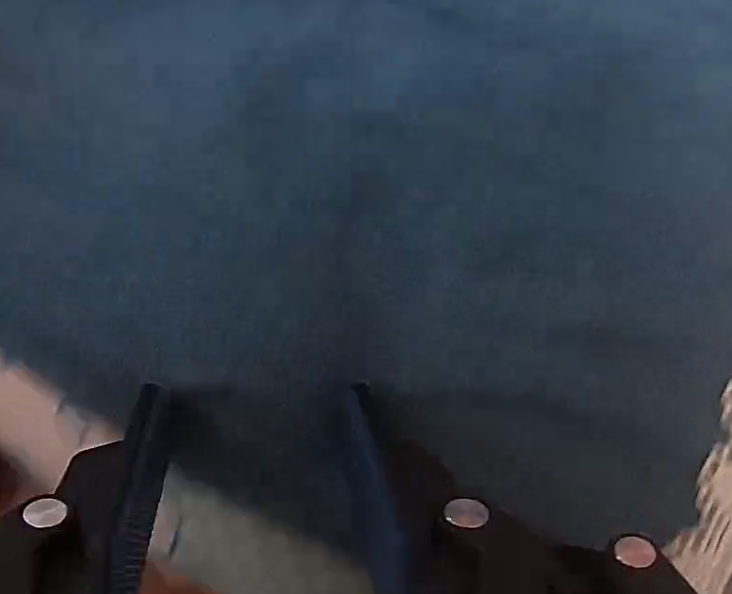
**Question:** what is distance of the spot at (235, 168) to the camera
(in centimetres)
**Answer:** Approx. 13.2 centimetres.

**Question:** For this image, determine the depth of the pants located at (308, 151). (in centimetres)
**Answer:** Approx. 13.4 centimetres.

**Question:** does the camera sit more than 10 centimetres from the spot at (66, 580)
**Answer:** No.

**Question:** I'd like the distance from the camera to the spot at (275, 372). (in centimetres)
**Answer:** Approx. 11.8 centimetres.

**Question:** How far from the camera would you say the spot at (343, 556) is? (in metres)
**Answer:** Approx. 0.116 metres.

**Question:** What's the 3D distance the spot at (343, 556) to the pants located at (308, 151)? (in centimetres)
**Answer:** Approx. 9.3 centimetres.

